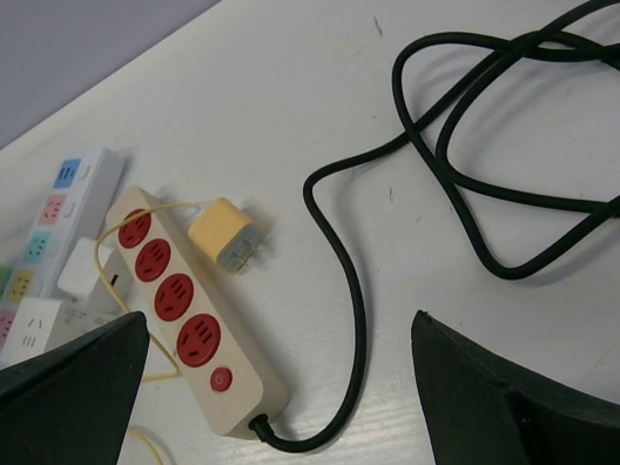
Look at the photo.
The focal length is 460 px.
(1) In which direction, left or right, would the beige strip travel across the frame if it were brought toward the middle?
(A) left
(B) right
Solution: B
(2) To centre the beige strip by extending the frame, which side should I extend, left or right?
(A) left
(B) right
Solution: A
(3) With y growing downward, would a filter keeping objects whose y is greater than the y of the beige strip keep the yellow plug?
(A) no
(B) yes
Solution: A
